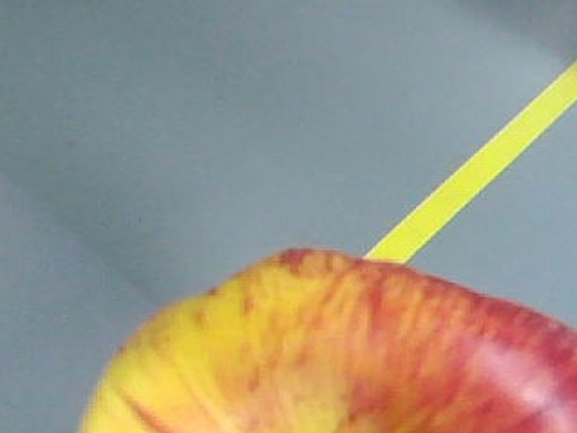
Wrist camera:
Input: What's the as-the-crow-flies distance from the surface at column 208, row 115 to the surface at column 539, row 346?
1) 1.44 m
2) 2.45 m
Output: 1) 1.44 m
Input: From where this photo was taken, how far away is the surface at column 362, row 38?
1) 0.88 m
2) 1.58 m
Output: 2) 1.58 m
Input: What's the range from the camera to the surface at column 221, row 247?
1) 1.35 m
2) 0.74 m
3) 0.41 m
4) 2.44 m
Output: 1) 1.35 m
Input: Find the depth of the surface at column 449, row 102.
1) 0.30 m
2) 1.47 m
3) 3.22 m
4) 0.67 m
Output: 2) 1.47 m
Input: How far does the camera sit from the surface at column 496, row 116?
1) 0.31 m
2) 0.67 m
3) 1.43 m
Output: 3) 1.43 m
